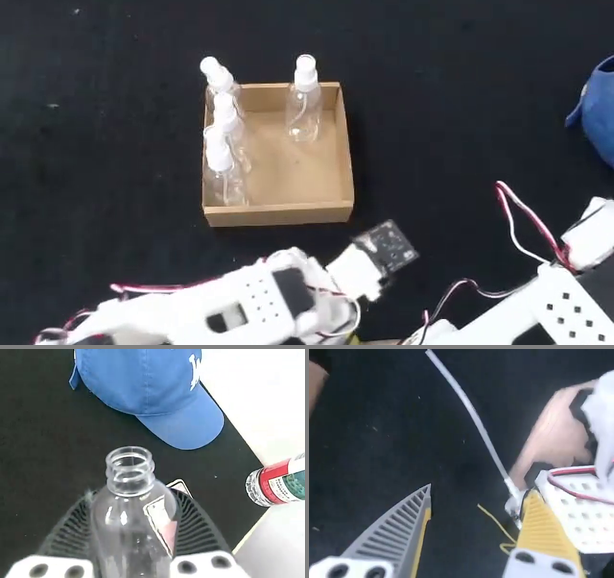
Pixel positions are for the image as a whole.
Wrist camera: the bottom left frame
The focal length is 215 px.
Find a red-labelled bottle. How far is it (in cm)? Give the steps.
Location: (276, 480)
Opposite edges: (273, 464), (281, 503)
Size in pixels = sqrt((281 - 273)^2 + (503 - 464)^2) = 40 px
Actual size: about 5.5 cm
Distance = focal length * actual size / size in pixels = 215 * 5.5 / 40 = 29.6 cm
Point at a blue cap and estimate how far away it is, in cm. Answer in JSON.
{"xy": [143, 386], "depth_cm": 27.4}
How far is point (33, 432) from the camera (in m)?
0.272
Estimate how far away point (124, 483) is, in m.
0.103
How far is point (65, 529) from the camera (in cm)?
9.5
